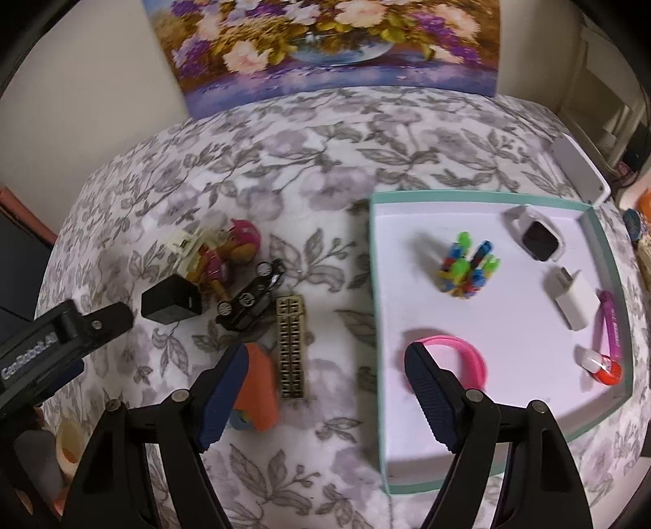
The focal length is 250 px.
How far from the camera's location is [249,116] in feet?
1.115

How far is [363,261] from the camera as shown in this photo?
8.33 inches

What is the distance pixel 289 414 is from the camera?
0.568 ft

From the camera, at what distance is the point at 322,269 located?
21.5cm

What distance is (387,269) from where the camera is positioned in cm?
20.2

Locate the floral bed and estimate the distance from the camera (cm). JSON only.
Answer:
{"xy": [285, 162], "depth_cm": 27.2}

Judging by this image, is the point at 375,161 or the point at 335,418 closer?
the point at 335,418

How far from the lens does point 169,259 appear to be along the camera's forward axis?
25.2 cm

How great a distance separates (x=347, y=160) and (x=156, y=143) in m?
0.444

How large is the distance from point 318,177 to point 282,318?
15.4 centimetres

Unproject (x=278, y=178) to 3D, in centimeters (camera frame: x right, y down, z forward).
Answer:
(-5.2, -11.4, 26.2)

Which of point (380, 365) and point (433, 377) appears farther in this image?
point (380, 365)

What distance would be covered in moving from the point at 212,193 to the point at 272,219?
103mm

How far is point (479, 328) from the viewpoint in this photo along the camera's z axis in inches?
6.67

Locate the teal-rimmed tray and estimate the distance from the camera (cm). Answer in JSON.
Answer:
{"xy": [376, 285], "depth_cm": 17.1}

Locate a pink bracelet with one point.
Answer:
(468, 358)

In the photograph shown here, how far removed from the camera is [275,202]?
0.252 meters

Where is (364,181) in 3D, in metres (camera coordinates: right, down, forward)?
(0.041, -0.101, 0.240)

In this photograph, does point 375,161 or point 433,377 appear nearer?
point 433,377

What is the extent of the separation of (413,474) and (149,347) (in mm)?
277
